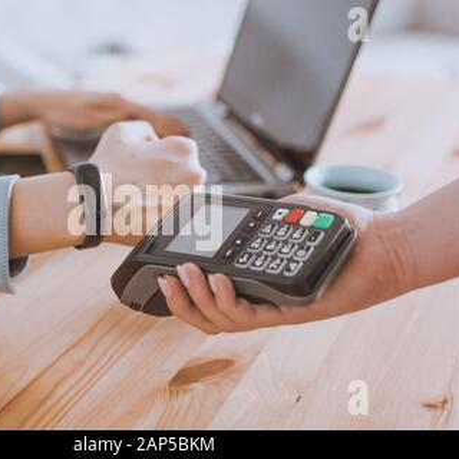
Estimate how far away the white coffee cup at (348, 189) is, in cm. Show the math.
Edges: (305, 171), (399, 194)
Physical size ~ 9.4 cm
Size in the image = sqrt((399 - 305)**2 + (194 - 171)**2) = 97 px
Focal length ~ 770 px
Depth = focal length * physical size / size in the image = 770 * 9.4 / 97 = 74.6 cm
